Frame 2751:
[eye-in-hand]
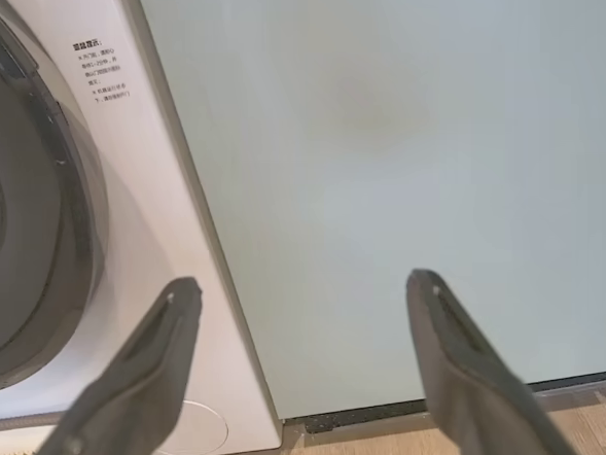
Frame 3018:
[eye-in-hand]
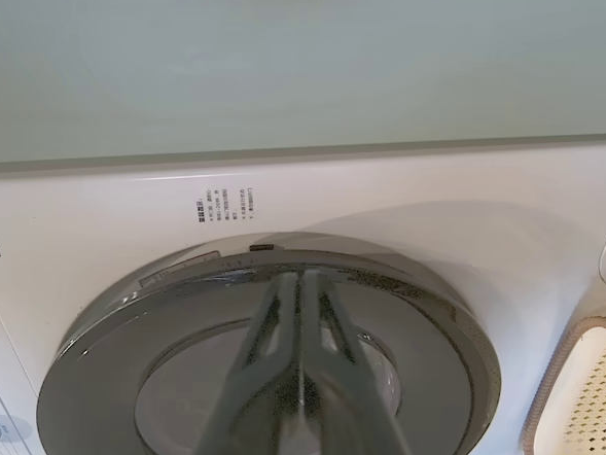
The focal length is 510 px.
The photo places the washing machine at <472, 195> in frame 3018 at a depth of 426 mm.
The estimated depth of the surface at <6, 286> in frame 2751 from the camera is 470 mm.
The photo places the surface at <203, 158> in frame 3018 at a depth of 385 mm.
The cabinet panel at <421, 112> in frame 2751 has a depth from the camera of 409 mm.
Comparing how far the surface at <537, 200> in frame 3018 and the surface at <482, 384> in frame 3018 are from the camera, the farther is the surface at <482, 384> in frame 3018.
